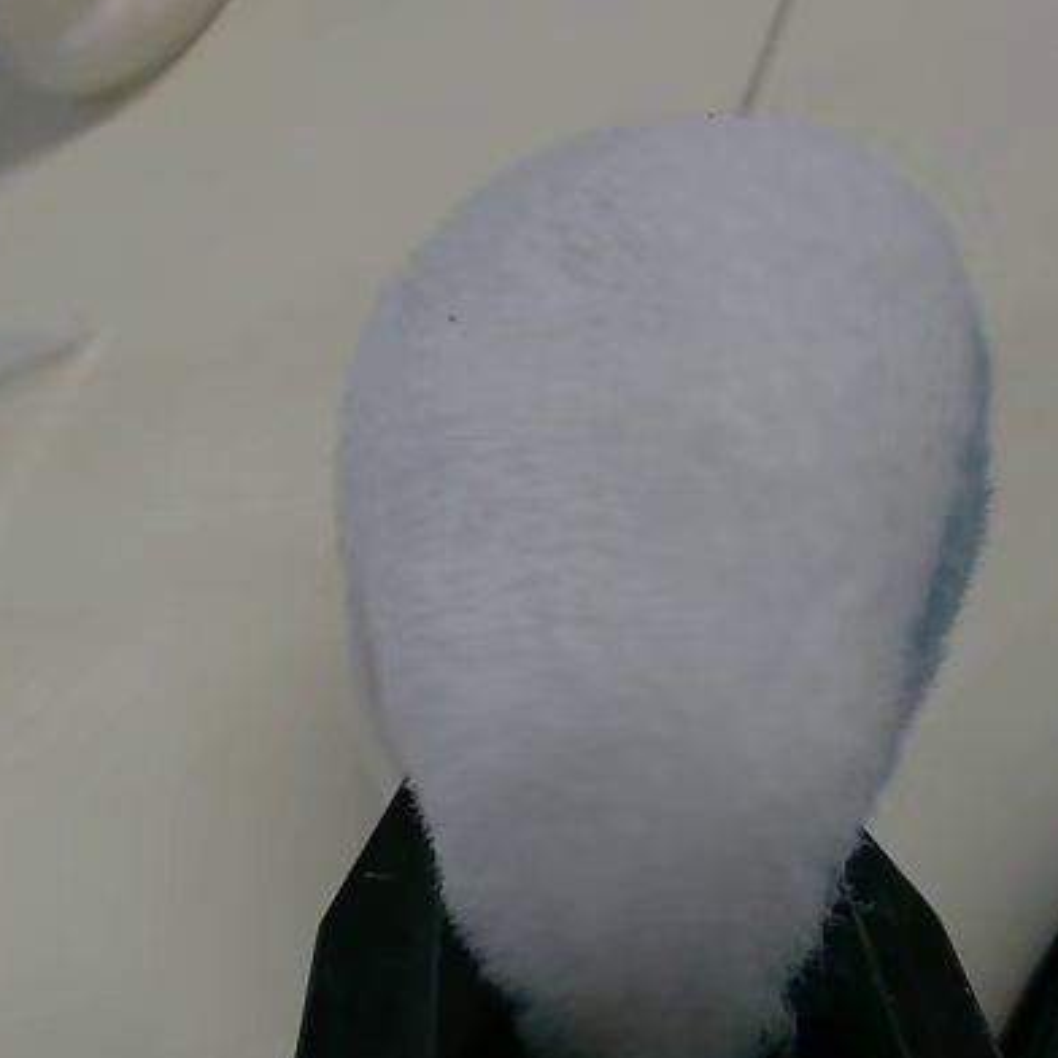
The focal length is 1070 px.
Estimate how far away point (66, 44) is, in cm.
32.1
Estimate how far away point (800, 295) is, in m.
0.063
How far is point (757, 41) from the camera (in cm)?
21.4
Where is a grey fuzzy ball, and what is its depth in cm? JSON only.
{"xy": [665, 573], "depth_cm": 5.7}
